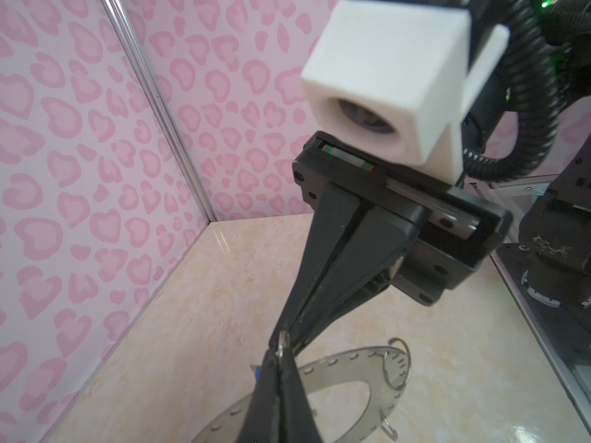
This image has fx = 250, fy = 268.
closer: the surface at (132,116) or the surface at (4,178) - the surface at (4,178)
measured distance the surface at (4,178) to the surface at (242,306) - 45.4 centimeters
the surface at (325,240) z distance from camera - 12.0 centimeters
the surface at (252,308) camera depth - 49.8 centimeters
distance between the surface at (252,308) and the surface at (132,116) - 54.1 centimeters
camera depth of the surface at (475,314) - 39.6 centimeters
distance from camera to the surface at (262,223) - 74.2 centimeters
distance from the surface at (325,240) to the surface at (475,314) - 39.6 centimeters
